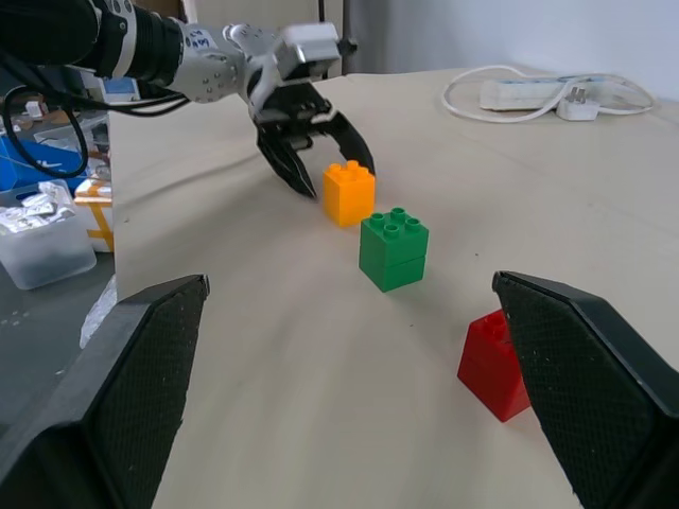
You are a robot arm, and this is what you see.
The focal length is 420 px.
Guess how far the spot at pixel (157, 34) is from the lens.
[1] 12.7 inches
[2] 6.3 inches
[1] 12.7 inches
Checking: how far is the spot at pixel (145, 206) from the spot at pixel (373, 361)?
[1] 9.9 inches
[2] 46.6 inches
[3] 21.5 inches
[1] 9.9 inches
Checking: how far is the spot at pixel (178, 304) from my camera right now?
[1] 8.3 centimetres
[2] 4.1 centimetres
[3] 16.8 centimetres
[1] 8.3 centimetres
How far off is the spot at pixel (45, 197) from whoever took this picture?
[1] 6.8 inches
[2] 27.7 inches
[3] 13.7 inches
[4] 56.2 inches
[4] 56.2 inches
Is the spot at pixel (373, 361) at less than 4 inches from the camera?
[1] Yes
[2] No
[2] No
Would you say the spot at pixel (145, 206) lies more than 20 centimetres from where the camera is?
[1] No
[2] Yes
[2] Yes
